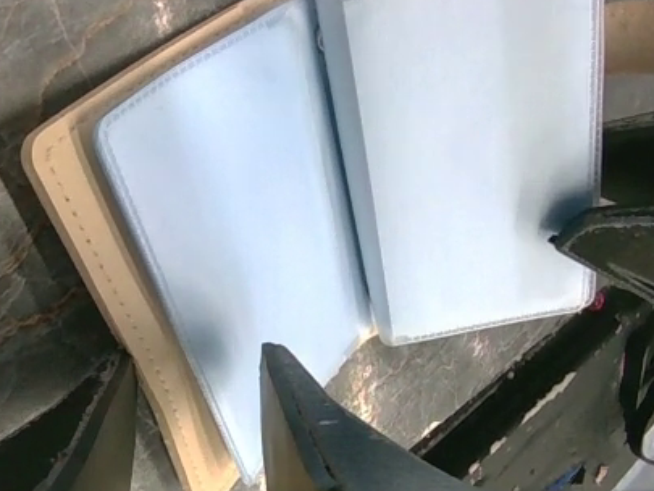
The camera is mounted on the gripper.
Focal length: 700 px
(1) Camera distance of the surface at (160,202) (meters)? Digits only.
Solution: 0.13
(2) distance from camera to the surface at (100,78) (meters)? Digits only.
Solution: 0.13
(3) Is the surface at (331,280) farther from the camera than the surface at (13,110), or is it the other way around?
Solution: surface at (331,280)
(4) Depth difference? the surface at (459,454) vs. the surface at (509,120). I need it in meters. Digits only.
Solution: 0.12
